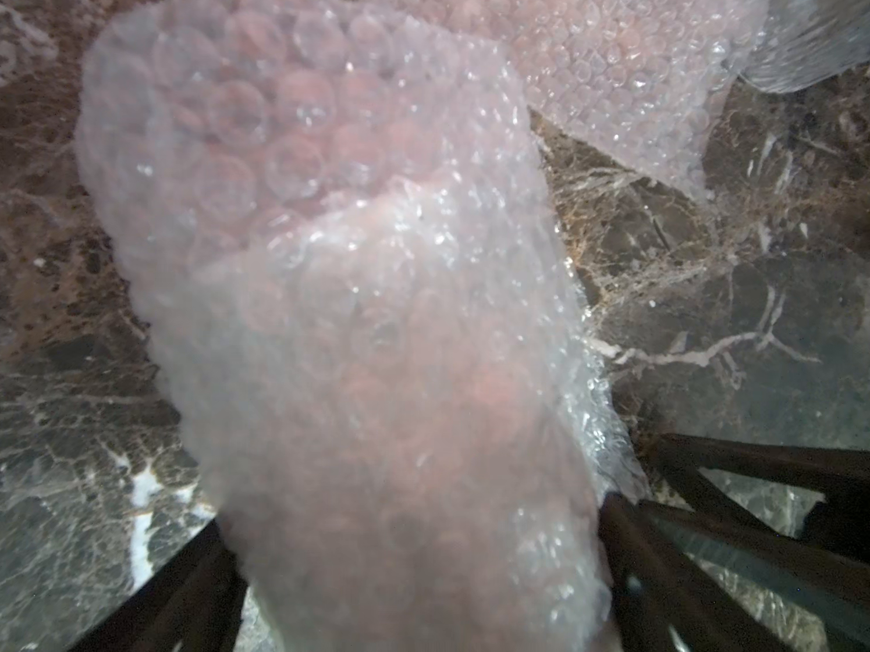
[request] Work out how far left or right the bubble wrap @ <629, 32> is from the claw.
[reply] The lateral offset of the bubble wrap @ <629, 32> from the gripper fingertips is 8.9 cm to the right.
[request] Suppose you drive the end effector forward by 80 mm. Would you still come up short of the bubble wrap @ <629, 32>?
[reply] Yep.
